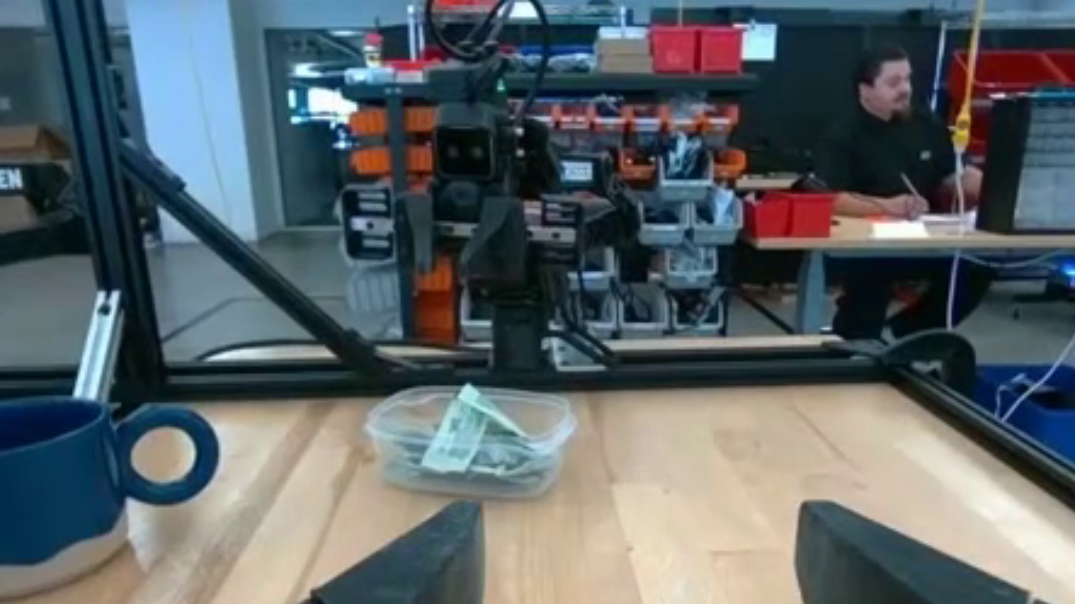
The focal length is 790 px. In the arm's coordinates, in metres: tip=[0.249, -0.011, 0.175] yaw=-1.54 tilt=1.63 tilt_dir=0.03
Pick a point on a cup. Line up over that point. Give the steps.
Cup: pixel (15, 476)
Where the gripper would land: below the image
Error right in the image ≈ -0.299 m
Error up in the image ≈ 0.282 m
Image right, in the arm's axes = (cos(yaw), sin(yaw)) = (cos(-1.54), sin(-1.54)) = (0.031, -1.000)
Image up, in the arm's axes = (-sin(yaw), cos(yaw)) = (1.000, 0.031)
Move = error right * image right + error up * image up = -0.299 * (0.031, -1.000) + 0.282 * (1.000, 0.031) = (0.273, 0.308) m
Goal = tip + move = (0.249, -0.011) + (0.273, 0.308) = (0.522, 0.297) m
Distance to move = sqrt(0.273^2 + 0.308^2) = 0.412 m
Already lined up (within 0.02 m)? 0.412 >= 0.02, so no
